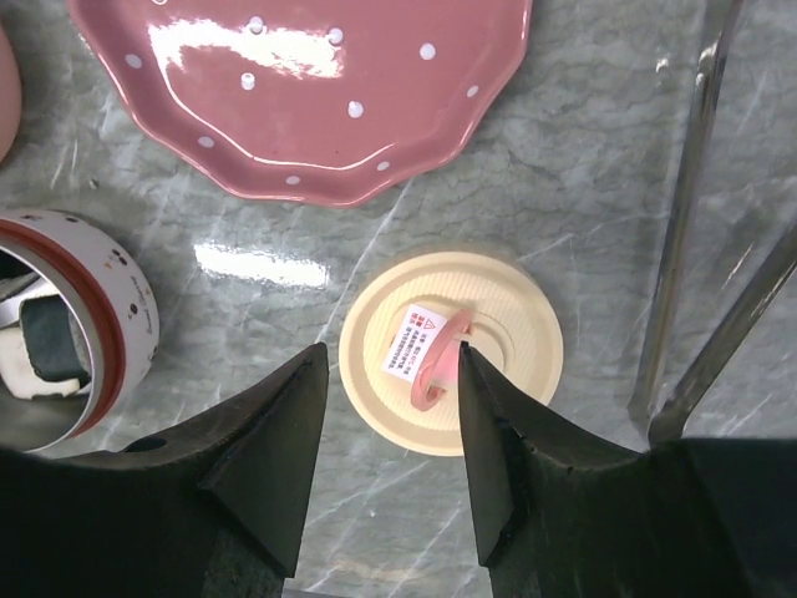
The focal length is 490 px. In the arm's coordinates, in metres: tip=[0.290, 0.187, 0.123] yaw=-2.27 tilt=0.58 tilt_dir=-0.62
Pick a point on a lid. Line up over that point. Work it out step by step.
Lid: pixel (441, 299)
Where the gripper would land: (409, 277)
Gap right in the image ≈ 0.015 m
Gap up in the image ≈ -0.013 m
Image right, in the arm's axes = (cos(yaw), sin(yaw)) = (cos(-2.27), sin(-2.27)) = (-0.644, -0.765)
Image up, in the arm's axes = (-sin(yaw), cos(yaw)) = (0.765, -0.644)
Move = gap right × image right + gap up × image up = 0.015 × (-0.644, -0.765) + (-0.013) × (0.765, -0.644) = (-0.020, -0.003) m
Goal = tip + move = (0.290, 0.187) + (-0.020, -0.003) = (0.270, 0.184) m
Distance to move = √((-0.020)² + (-0.003)²) = 0.02022 m
Already lined up (within 0.02 m)? 0.02022 ≥ 0.02, so no
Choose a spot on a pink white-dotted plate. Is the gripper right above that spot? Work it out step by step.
Pink white-dotted plate: pixel (319, 102)
Where the gripper would land: (409, 277)
Gap right in the image ≈ -0.043 m
Gap up in the image ≈ 0.080 m
Image right, in the arm's axes = (cos(yaw), sin(yaw)) = (cos(-2.27), sin(-2.27)) = (-0.644, -0.765)
Image up, in the arm's axes = (-sin(yaw), cos(yaw)) = (0.765, -0.644)
Move = gap right × image right + gap up × image up = -0.043 × (-0.644, -0.765) + 0.080 × (0.765, -0.644) = (0.089, -0.019) m
Goal = tip + move = (0.290, 0.187) + (0.089, -0.019) = (0.379, 0.168) m
Distance to move = √(0.089² + (-0.019)²) = 0.091 m
Lined up (within 0.02 m)? 0.091 ≥ 0.02, so no
